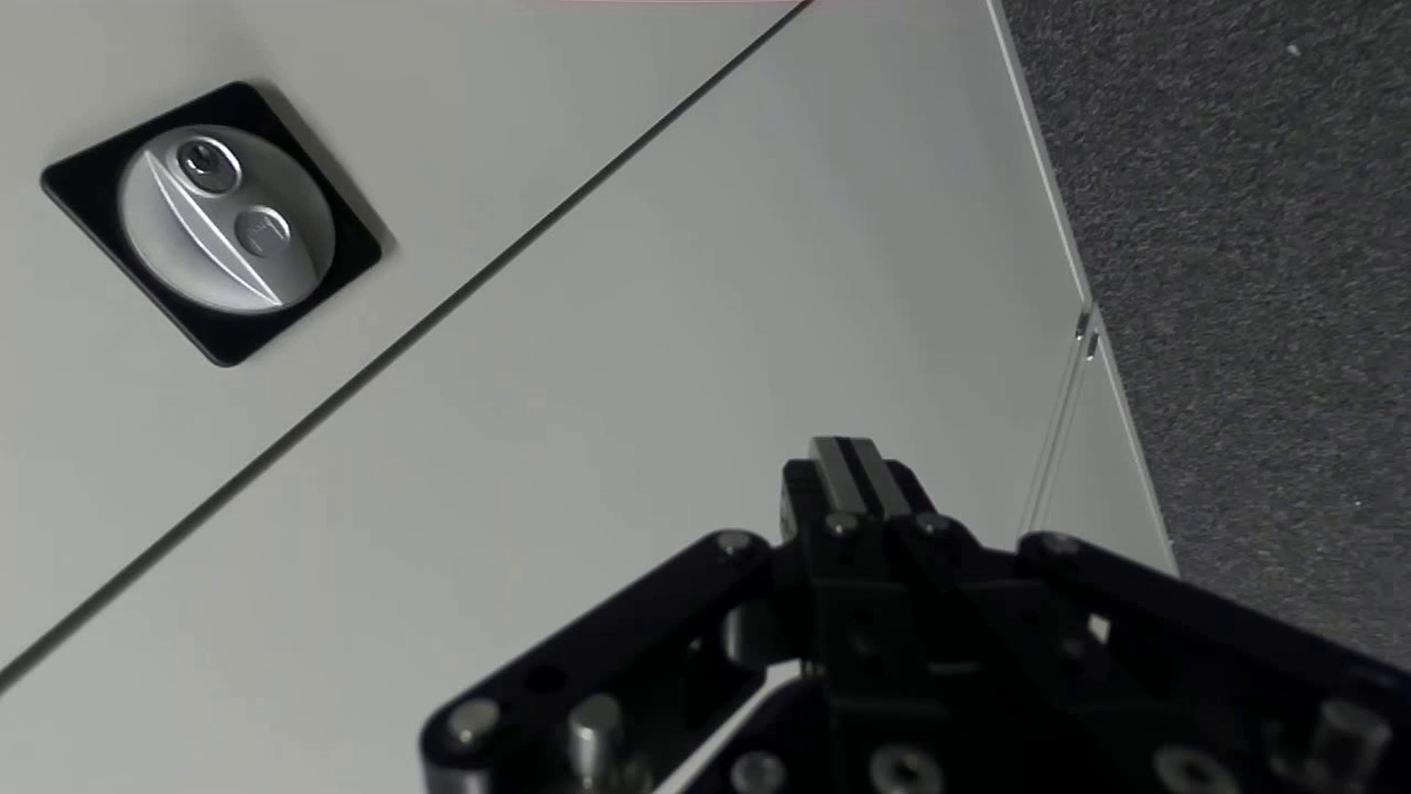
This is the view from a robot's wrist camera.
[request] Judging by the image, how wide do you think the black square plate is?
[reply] 8.6 cm.
